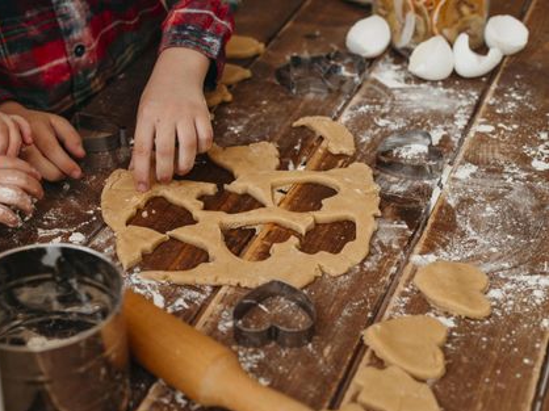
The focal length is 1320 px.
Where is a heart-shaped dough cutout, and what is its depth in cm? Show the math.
Pixel: (410, 344)
Endpoints: (365, 330), (443, 356)
Apparent size = √((443 − 365)² + (356 − 330)²) = 82 px
Real size ≈ 6.1 cm
Distance from the camera = focal length × real size ÷ apparent size = 1320 × 6.1 ÷ 82 = 98.2 cm
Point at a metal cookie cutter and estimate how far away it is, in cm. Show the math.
Pixel: (322, 72)
Endpoints: (276, 76), (365, 68)
Apparent size = √((365 − 276)² + (76 − 68)²) = 89 px
Real size ≈ 9.3 cm
Distance from the camera = focal length × real size ÷ apparent size = 1320 × 9.3 ÷ 89 = 137.9 cm
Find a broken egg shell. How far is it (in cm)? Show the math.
Pixel: (473, 59)
Endpoints: (453, 53), (497, 64)
Apparent size = √((497 − 453)² + (64 − 53)²) = 45 px
Real size ≈ 4.6 cm
Distance from the camera = focal length × real size ÷ apparent size = 1320 × 4.6 ÷ 45 = 134.9 cm
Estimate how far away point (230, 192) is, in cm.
117.7
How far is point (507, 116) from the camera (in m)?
1.298
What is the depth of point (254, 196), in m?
1.169
